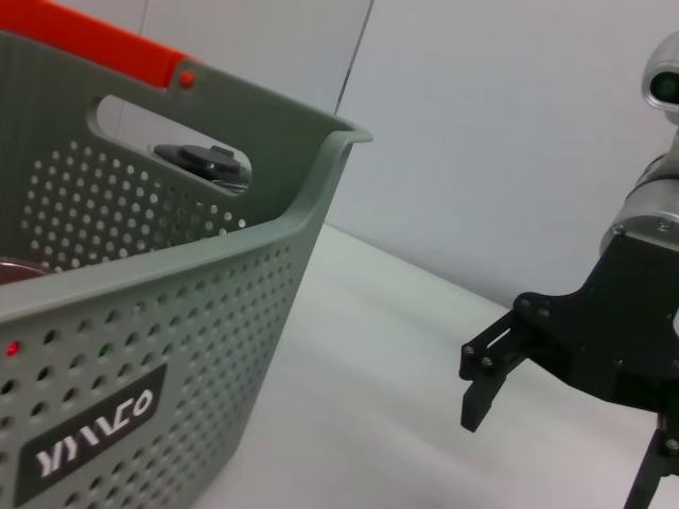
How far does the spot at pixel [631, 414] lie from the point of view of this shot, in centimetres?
It's about 61.9 cm away.
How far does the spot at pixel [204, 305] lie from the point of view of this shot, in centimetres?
It's about 22.0 cm away.
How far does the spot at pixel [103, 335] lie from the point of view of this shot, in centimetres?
It's about 17.2 cm away.
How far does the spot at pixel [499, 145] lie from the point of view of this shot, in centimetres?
It's about 79.3 cm away.
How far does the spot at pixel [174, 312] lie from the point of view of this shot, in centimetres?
It's about 20.2 cm away.
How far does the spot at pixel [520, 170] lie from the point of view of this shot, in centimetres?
It's about 79.0 cm away.
